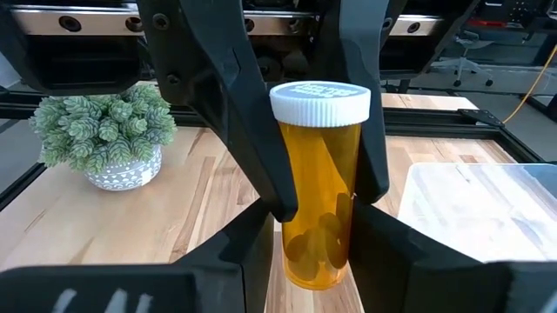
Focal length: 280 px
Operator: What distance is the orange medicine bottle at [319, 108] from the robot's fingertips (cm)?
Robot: ~5.2 centimetres
